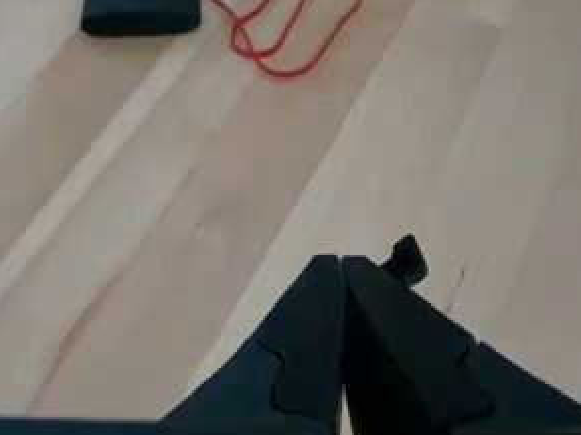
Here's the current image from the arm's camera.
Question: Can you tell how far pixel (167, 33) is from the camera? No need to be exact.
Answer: 12 in

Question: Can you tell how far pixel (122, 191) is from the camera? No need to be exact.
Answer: 11 in

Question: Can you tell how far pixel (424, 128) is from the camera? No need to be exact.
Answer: 12 in

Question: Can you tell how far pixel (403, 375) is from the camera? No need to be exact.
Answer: 3 in

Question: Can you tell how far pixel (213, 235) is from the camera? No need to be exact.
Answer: 11 in

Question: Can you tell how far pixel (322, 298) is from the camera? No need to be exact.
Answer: 3 in

